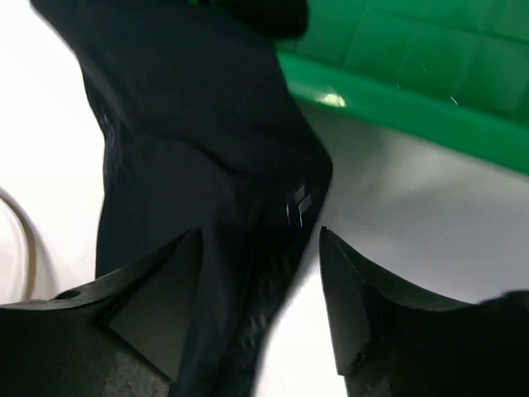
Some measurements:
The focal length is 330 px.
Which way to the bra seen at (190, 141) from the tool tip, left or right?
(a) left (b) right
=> (a) left
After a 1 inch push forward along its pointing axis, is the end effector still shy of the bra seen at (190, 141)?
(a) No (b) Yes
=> (b) Yes
